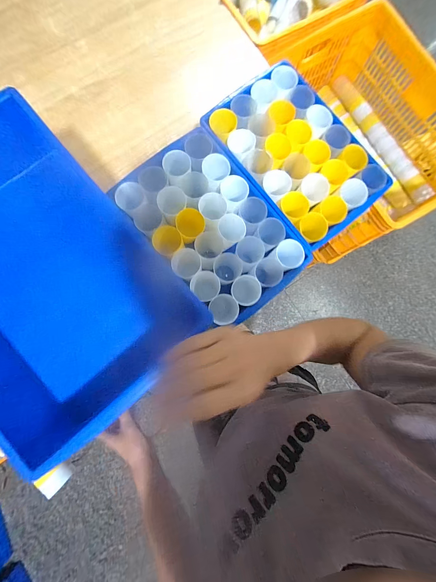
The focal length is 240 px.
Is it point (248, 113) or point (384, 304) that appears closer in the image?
point (248, 113)

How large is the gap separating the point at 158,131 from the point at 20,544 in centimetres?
200.8

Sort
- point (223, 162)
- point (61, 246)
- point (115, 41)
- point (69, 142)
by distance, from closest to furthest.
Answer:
point (61, 246)
point (223, 162)
point (69, 142)
point (115, 41)

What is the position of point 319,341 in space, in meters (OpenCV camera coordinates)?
(0.135, 0.068, 0.316)

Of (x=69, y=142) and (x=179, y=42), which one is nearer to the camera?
(x=69, y=142)

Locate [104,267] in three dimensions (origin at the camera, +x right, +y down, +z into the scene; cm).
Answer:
(-23.4, -4.8, 48.6)

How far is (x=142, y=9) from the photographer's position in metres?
0.701

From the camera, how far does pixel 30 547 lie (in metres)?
1.200

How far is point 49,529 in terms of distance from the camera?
1206 millimetres

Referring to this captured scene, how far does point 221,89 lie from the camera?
0.657 meters

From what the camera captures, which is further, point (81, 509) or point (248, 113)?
point (81, 509)

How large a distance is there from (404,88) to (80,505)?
2303mm

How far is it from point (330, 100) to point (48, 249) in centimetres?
118.4

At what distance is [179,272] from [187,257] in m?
0.036

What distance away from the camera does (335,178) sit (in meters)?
0.541

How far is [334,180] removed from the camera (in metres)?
0.544

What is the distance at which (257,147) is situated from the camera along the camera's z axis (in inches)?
21.29

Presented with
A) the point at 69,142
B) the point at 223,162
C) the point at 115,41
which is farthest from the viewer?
the point at 115,41

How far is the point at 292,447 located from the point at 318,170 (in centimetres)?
57.4

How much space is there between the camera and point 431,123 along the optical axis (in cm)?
80.9

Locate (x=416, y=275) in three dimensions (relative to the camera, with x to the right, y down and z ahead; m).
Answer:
(1.160, -0.090, 1.379)

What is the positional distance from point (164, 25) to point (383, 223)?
0.861 meters

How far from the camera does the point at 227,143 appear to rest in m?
0.547
